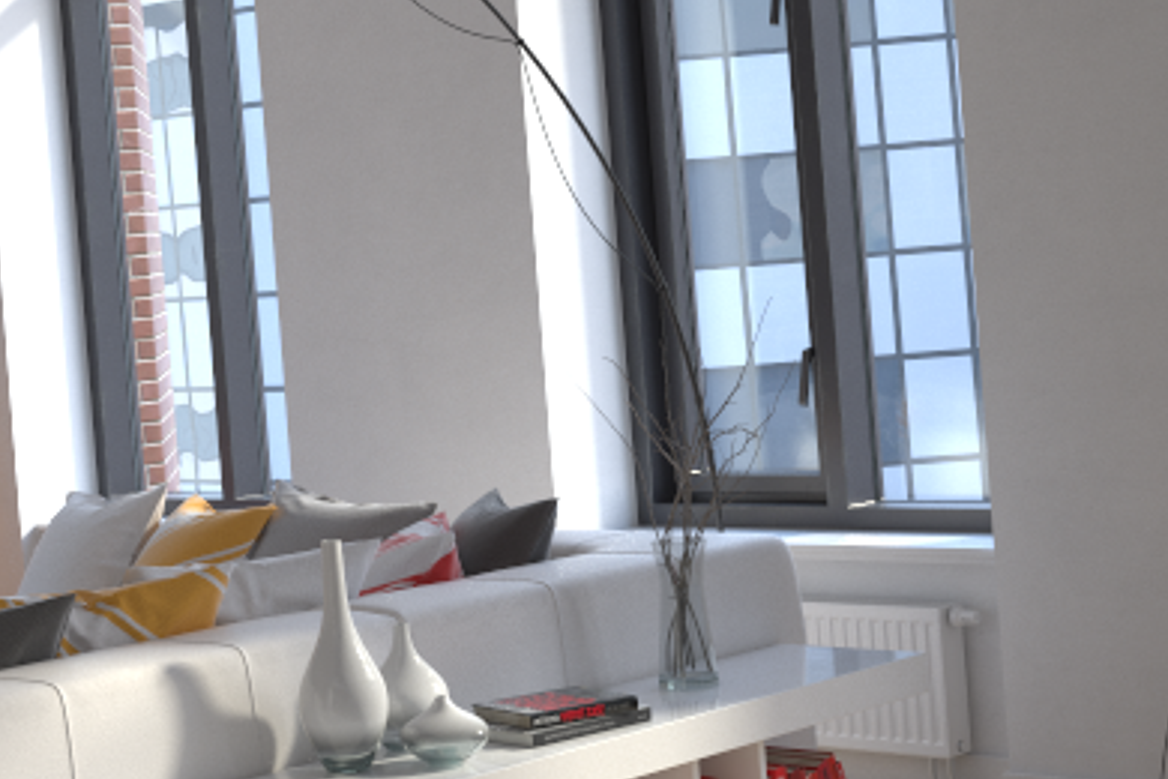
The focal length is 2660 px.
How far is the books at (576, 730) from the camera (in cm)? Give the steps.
Endpoints: (475, 712), (651, 714)
Actual size ~ 32.2 cm
Size in pixels = sqrt((651 - 475)**2 + (714 - 712)**2) = 176 px
Distance from the camera = focal length * actual size / size in pixels = 2660 * 32.2 / 176 = 486.7 cm
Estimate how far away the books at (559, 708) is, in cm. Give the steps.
Endpoints: (476, 714), (640, 703)
Actual size ~ 30.0 cm
Size in pixels = sqrt((640 - 476)**2 + (714 - 703)**2) = 164 px
Distance from the camera = focal length * actual size / size in pixels = 2660 * 30.0 / 164 = 486.6 cm
